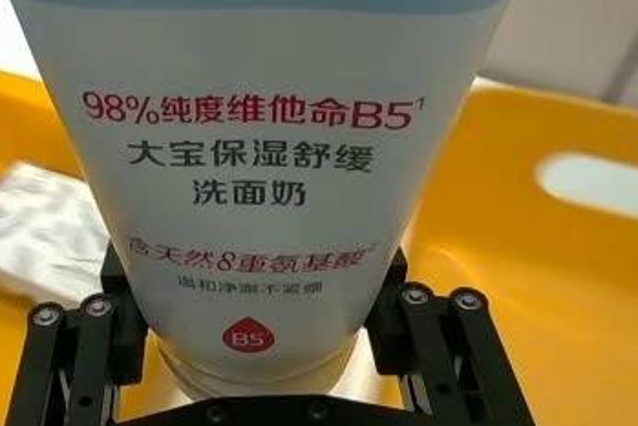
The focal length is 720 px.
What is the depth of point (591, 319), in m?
0.368
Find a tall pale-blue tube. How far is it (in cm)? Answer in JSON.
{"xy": [251, 70], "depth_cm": 8.9}
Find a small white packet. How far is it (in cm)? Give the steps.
Position in the image: (30, 222)
Edge pixels: (13, 293), (53, 173)
Apparent size = √((53 − 13)² + (293 − 173)²) = 126 px
Actual size ≈ 6.4 cm
Distance from the camera = focal length × actual size / apparent size = 720 × 6.4 / 126 = 36.6 cm
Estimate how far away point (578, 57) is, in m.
0.456
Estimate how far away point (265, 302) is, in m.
0.134
